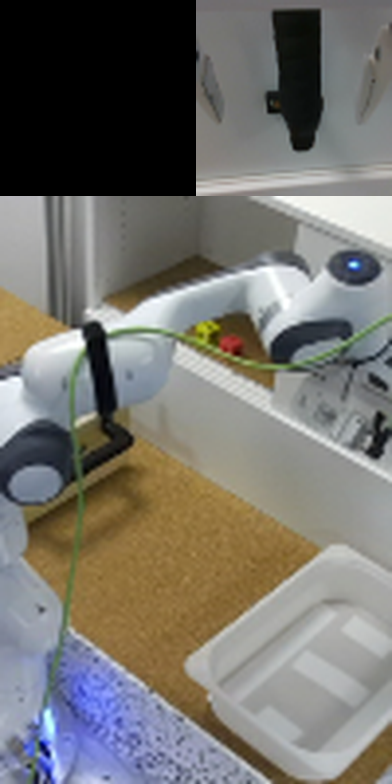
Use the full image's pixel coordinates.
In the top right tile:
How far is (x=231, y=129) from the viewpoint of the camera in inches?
12.06

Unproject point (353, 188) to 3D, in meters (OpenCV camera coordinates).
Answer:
(0.071, 0.109, 0.355)

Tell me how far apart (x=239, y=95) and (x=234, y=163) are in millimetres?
91

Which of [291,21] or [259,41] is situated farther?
[259,41]

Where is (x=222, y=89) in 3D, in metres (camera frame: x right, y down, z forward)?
(-0.066, -0.008, 0.280)

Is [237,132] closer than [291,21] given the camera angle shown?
No

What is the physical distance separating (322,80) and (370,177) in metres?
0.15

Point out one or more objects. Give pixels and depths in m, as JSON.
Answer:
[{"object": "door", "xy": [348, 157], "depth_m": 0.342}]

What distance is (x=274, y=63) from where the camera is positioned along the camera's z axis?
0.884 feet

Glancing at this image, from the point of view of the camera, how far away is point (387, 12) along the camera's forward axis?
25.1 centimetres

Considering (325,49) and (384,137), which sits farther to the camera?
(384,137)

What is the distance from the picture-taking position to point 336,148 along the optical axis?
0.34 meters

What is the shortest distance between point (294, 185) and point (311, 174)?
0.02 metres

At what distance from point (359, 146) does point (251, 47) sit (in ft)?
0.55

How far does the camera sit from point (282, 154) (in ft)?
1.09

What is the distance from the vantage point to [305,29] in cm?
17.8

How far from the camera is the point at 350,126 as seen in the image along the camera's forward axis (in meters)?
0.32

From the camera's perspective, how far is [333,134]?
0.32 metres
